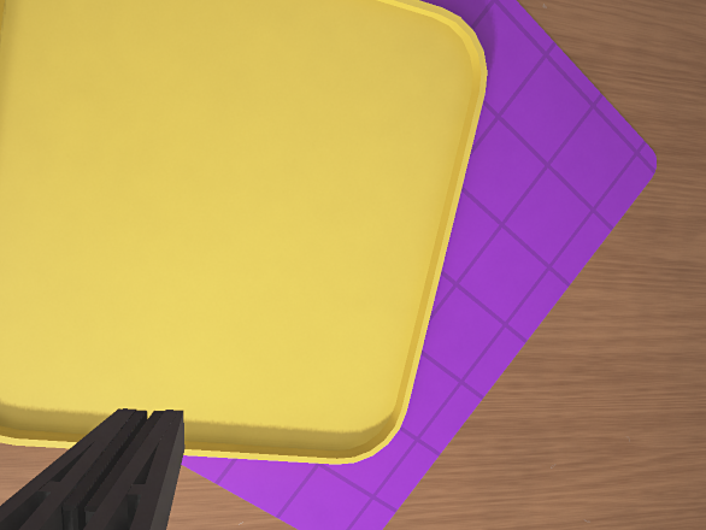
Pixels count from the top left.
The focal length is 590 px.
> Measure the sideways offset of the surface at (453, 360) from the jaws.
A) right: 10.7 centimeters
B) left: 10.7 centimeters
A
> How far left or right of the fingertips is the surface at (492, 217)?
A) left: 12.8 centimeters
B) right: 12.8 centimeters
B
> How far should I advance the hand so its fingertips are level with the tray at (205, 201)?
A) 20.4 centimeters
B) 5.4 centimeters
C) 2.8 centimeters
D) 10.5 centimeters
A
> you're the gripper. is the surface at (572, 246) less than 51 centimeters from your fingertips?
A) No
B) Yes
B
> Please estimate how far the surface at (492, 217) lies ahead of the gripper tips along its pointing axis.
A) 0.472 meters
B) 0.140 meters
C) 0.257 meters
C
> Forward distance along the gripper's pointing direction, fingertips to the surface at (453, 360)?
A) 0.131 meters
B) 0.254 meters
B
